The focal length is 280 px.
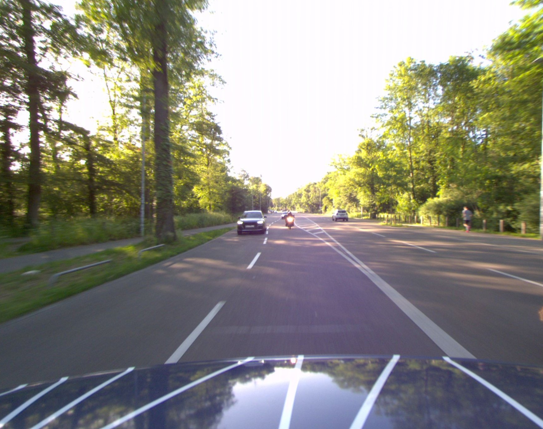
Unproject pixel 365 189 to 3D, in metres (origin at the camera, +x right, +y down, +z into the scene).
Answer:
(16.34, -4.19, 47.07)

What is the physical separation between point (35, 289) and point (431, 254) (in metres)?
11.6

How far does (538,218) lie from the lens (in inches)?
535

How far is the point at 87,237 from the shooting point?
14.2 m

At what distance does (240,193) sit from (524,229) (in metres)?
36.4

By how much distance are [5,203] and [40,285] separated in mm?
14583

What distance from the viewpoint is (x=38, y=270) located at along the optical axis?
8358mm

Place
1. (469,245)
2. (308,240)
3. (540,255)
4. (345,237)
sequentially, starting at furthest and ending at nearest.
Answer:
1. (345,237)
2. (308,240)
3. (469,245)
4. (540,255)

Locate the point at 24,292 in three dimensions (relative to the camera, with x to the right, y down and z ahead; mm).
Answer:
(-5326, 1704, 6824)

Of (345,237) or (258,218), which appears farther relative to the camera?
(258,218)

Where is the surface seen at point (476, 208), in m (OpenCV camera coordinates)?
(16.31, -0.43, 20.76)

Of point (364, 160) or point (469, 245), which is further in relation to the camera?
point (364, 160)

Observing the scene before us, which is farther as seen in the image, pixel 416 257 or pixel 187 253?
pixel 187 253

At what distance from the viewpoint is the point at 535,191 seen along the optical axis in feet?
47.6

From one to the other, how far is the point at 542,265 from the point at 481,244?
195 inches

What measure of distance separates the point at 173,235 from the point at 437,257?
10.6 m

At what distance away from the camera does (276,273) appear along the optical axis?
7772 mm

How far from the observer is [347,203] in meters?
76.8

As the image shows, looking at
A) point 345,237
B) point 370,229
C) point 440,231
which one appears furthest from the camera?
point 370,229

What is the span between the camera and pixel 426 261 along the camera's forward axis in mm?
8518

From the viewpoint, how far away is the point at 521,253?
373 inches

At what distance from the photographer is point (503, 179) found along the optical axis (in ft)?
51.8

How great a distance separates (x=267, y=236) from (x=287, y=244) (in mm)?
4781
